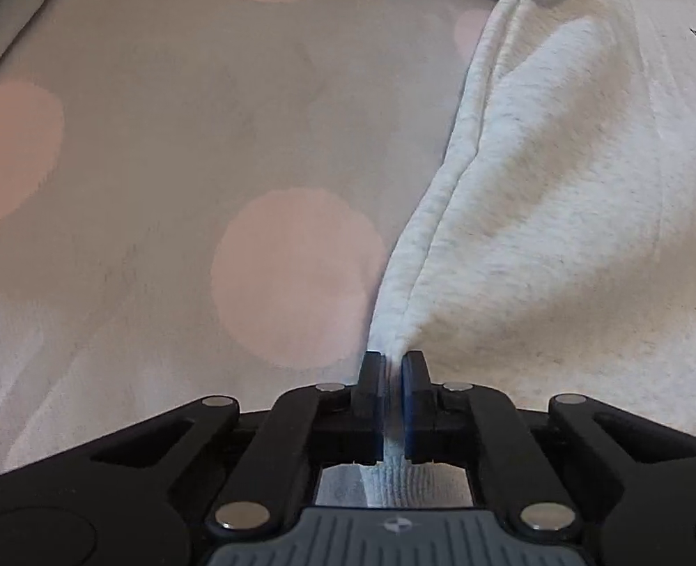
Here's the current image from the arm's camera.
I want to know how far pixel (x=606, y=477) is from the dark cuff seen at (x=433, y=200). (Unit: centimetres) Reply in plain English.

I don't see the dark cuff anywhere in the frame.

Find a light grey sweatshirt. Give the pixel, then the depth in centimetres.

(x=638, y=207), 22.3 cm

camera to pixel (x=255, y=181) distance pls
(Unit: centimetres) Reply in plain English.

The picture puts pixel (x=255, y=181) at a depth of 21.2 cm.

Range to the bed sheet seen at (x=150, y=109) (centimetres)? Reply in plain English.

The bed sheet seen at (x=150, y=109) sits 21.3 cm from the camera.

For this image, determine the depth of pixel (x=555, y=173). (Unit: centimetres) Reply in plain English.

The estimated depth of pixel (x=555, y=173) from the camera is 21.9 cm.

